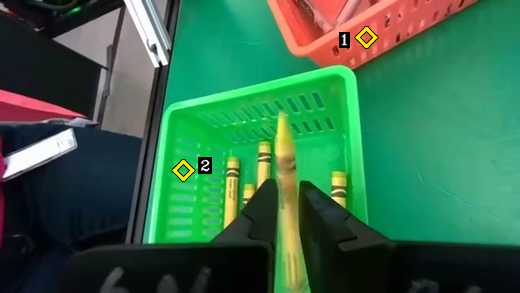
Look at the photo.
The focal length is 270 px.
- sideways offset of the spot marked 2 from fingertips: Left: 60 mm.
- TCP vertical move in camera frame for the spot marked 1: Up.
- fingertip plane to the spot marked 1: 53 mm.
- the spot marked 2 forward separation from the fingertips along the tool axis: 52 mm.
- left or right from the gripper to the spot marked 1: Right.
